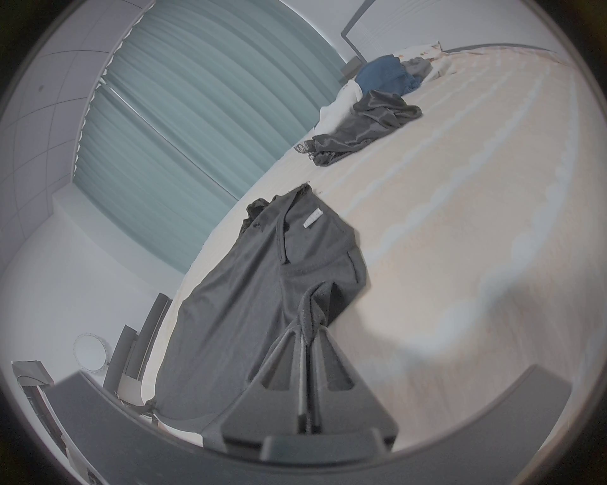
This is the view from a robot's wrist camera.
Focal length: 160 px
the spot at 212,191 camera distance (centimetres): 160
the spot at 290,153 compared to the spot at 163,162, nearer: spot at 290,153
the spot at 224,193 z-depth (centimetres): 163
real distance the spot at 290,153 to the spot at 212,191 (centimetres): 113
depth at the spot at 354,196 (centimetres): 19
